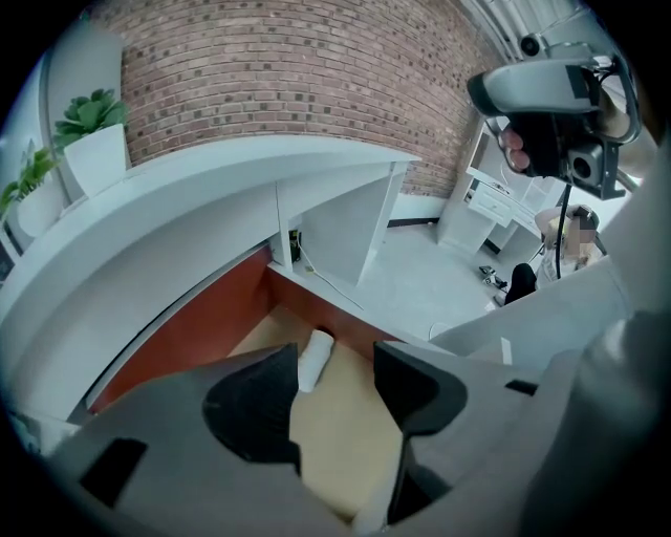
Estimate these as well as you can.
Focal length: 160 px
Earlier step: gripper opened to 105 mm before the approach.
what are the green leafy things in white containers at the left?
They're potted plants in white pots.
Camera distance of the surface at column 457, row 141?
1208 millimetres
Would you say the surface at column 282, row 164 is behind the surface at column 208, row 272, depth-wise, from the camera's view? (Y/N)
N
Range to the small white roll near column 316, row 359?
204 millimetres
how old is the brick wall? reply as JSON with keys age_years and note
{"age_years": null, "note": "can't tell from the photo"}
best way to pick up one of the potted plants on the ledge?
Grip the pot, not the leaves
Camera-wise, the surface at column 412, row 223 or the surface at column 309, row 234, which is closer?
the surface at column 309, row 234
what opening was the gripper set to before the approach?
105 mm
